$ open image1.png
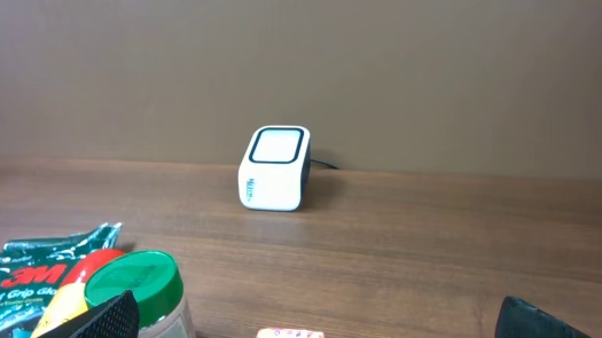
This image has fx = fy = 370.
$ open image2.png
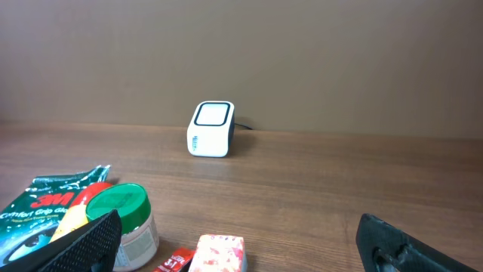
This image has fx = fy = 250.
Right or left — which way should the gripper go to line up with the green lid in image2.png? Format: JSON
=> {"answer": "left"}
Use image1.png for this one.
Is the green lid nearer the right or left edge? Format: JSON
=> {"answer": "left"}
